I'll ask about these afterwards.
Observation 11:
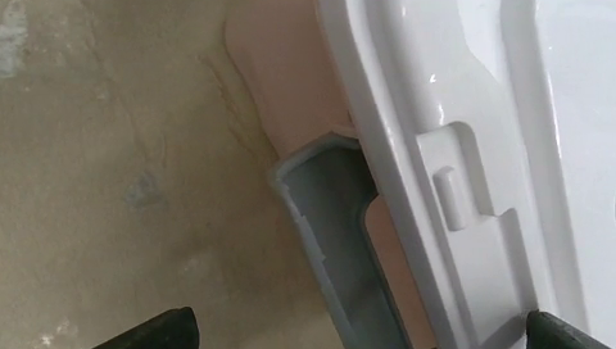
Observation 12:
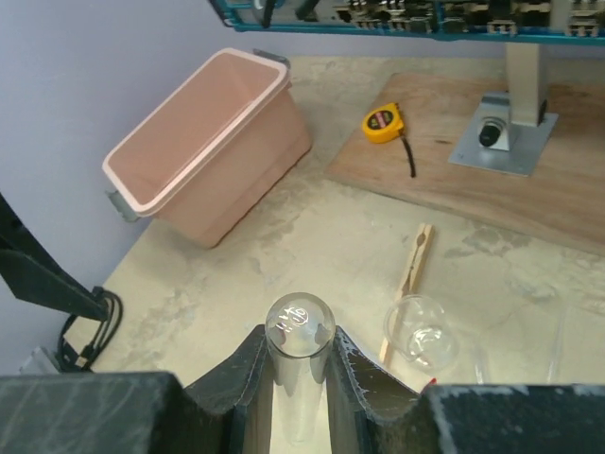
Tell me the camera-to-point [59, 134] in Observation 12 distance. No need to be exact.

It's roughly 64 cm from the lens.

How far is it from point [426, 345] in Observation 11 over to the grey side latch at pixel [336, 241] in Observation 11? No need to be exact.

~4 cm

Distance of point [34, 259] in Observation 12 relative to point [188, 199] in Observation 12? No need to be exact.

The distance is about 31 cm.

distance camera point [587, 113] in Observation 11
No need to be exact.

13 cm, roughly.

